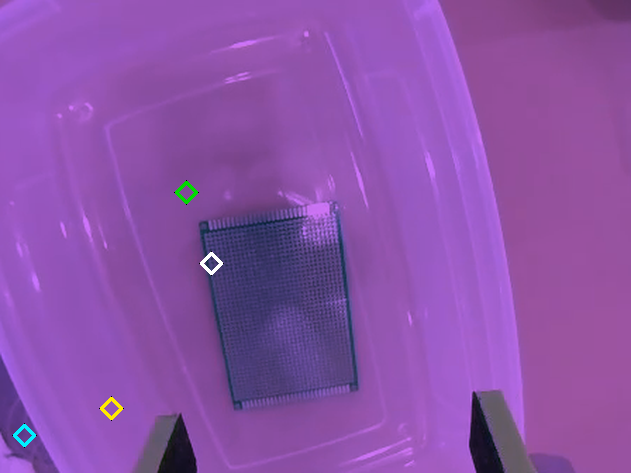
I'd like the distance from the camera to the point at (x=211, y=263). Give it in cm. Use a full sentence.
The distance from the camera to the point at (x=211, y=263) is 29.3 cm.
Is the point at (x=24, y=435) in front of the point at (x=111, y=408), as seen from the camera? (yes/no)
no
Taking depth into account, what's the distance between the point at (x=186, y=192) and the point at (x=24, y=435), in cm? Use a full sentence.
From the point at (x=186, y=192) to the point at (x=24, y=435) it is 135.4 cm.
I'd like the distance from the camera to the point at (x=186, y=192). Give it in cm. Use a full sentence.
Along the camera's viewing axis, the point at (x=186, y=192) is 28.4 cm out.
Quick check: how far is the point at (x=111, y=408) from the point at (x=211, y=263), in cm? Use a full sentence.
A straight line from the point at (x=111, y=408) to the point at (x=211, y=263) would be 10.3 cm long.
